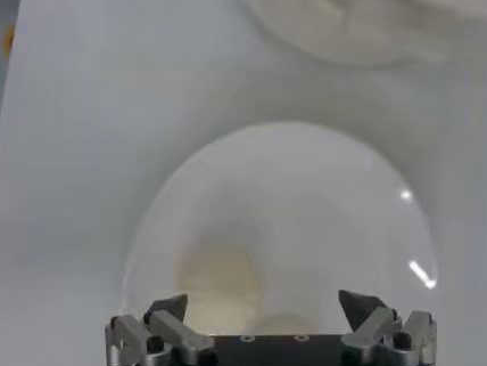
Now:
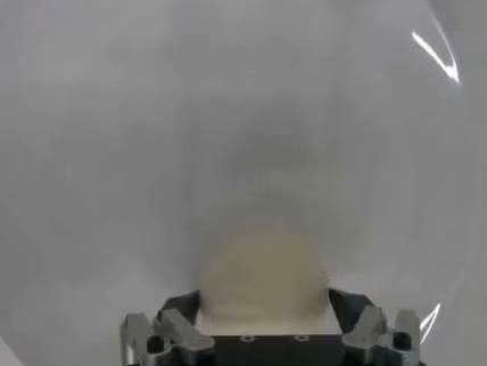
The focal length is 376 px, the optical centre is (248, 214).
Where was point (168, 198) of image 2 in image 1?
[240, 291]
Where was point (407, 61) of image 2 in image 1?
[399, 231]
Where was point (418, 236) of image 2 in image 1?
hidden
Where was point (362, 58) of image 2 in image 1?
[371, 224]
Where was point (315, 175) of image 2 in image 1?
[329, 290]
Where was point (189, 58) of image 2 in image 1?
[269, 210]
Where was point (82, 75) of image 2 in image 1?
[208, 213]
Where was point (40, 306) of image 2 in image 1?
hidden
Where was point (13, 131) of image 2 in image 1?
[166, 241]
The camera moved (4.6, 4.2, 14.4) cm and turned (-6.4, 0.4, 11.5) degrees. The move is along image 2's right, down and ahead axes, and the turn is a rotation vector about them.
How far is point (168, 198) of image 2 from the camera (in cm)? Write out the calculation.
In image 1: (240, 291)
Lens distortion: small
With the camera's turn undone = (240, 291) rotated by (6.4, -0.4, -11.5) degrees = (249, 249)
Parallax in x = 249 − 168 = 81 px
Pixels from centre = 249 − 248 = 1 px
Depth = (focal length × move right − pixels from centre × move ahead) ÷ parallax = (376 × 4.6 − 1 × 14.4) ÷ 81 = (1729.6 − 14.4) ÷ 81 = 1715.2 ÷ 81 = 21.2 cm
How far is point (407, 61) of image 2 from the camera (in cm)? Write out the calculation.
In image 1: (399, 231)
Lens distortion: small
With the camera's turn undone = (399, 231) rotated by (6.4, -0.4, -11.5) degrees = (393, 159)
Parallax in y = 159 − 61 = 98 px
Pixels from centre = 159 − 214 = -55 px
Depth = (focal length × move down − pixels from centre × move ahead) ÷ parallax = (376 × 4.2 − (-55) × 14.4) ÷ 98 = (1579.2 − (-792)) ÷ 98 = 2371.2 ÷ 98 = 24.2 cm
